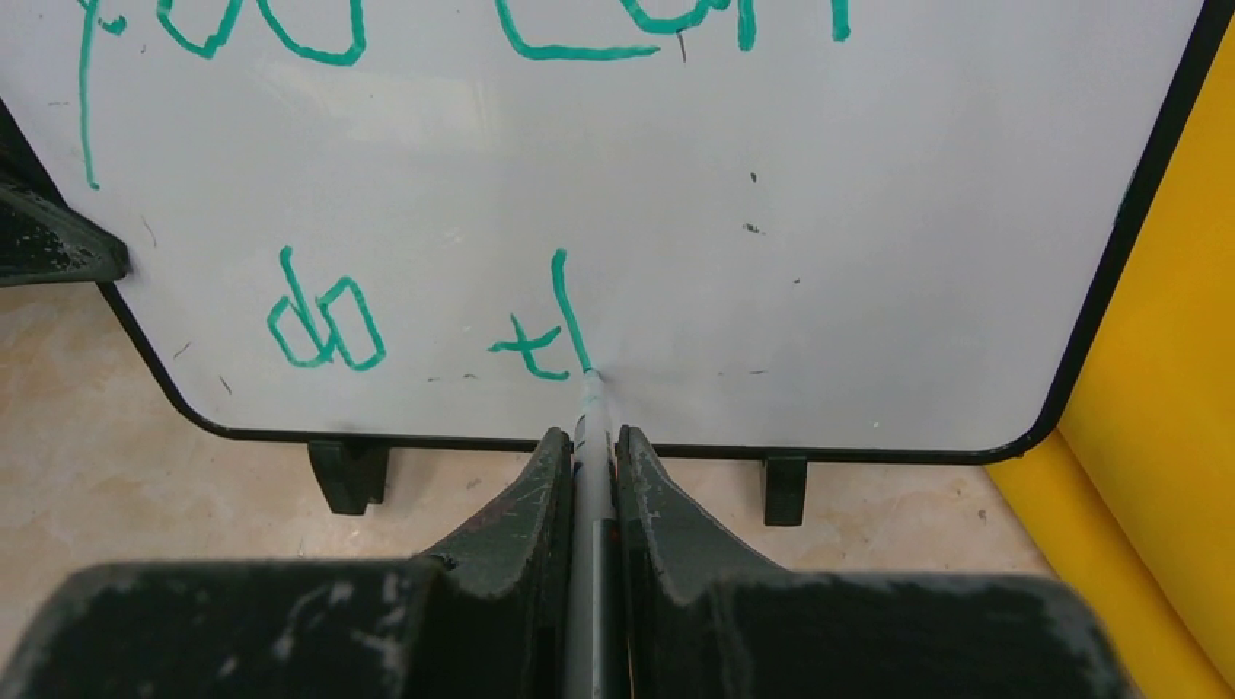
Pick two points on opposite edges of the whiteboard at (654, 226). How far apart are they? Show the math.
Real size ~ 29.0 cm
Edges: (102, 226), (1111, 226)
Apparent size = 1111 - 102 = 1009 px
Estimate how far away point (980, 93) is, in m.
0.142
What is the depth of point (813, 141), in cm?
15.4
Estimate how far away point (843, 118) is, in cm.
15.0
